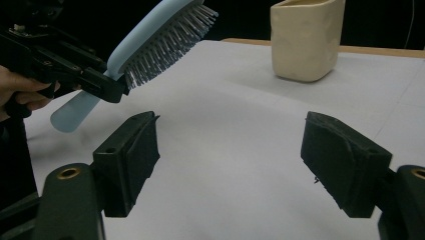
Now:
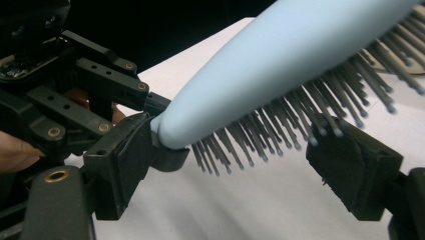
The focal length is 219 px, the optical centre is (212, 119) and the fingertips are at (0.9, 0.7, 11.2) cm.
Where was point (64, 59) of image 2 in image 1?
[51, 37]
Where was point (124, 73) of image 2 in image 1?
[88, 52]
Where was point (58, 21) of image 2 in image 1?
[54, 15]
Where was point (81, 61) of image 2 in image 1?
[61, 41]
